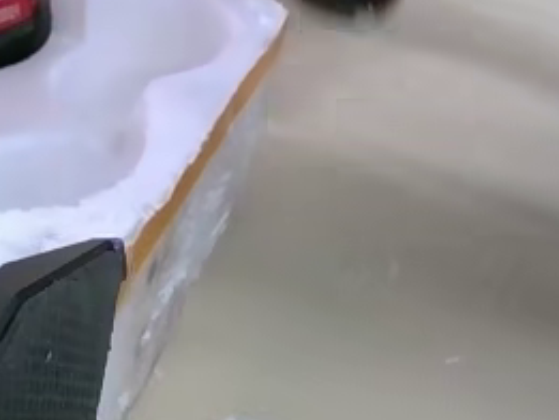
1. Relative to the camera, is pixel (x=138, y=223) nearer than pixel (x=521, y=352)? (Y/N)
Y
2. In the actual world, pixel (x=176, y=356) is how far from pixel (x=138, y=223)? Measure in inches.
4 inches
3. distance camera pixel (x=16, y=361)
Measure in inches.
3 inches
4. Has pixel (x=20, y=303) got more than 4 inches of space between it and the camera? (Y/N)
N
5. camera to pixel (x=93, y=320) distance pls
Measure in inches.
4 inches
